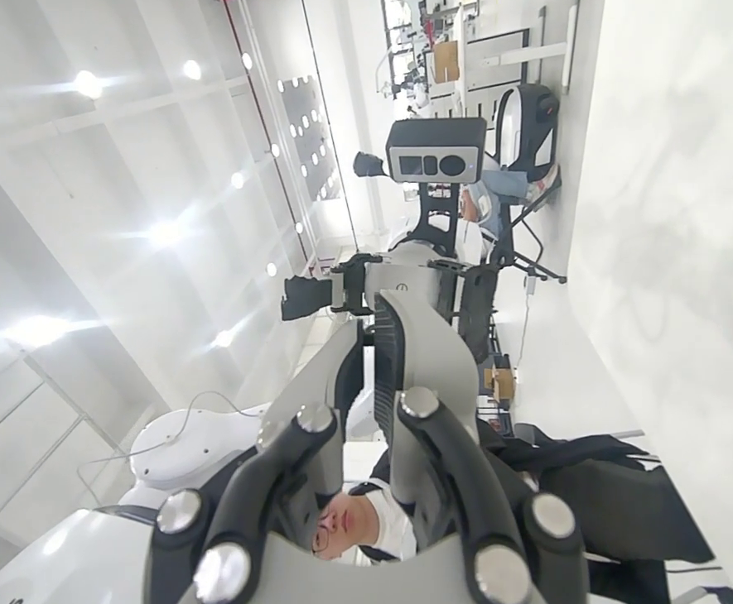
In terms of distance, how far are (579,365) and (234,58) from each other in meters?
6.392

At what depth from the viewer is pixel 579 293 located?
457 millimetres

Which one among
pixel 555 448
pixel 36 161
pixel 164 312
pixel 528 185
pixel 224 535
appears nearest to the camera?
pixel 224 535

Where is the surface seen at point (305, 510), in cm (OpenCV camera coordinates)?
(-1.4, 4.9, 8.3)

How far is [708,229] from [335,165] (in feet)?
21.667

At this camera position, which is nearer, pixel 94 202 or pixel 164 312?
pixel 94 202

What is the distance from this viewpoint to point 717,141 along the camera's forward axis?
221 mm

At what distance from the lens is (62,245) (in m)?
3.567

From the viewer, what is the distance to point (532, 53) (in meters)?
2.245

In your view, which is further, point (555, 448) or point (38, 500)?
point (38, 500)

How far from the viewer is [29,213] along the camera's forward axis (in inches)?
133.11

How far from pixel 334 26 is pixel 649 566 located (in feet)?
22.436

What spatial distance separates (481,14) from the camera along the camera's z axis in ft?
13.691

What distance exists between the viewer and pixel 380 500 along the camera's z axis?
101.2 centimetres

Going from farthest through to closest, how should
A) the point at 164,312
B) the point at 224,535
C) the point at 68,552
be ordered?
1. the point at 164,312
2. the point at 68,552
3. the point at 224,535

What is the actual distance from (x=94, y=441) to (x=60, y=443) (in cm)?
29.0

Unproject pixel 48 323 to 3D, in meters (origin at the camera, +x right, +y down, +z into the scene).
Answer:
(-3.140, 0.218, 3.663)

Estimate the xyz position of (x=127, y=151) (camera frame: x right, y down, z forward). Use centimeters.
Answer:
(-267.0, -168.3, 420.7)

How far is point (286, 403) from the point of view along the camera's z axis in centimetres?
9.5

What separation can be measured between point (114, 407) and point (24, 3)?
4.028m

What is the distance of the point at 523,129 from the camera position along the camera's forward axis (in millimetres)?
2558

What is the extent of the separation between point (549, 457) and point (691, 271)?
2.712 ft

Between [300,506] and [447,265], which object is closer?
[300,506]
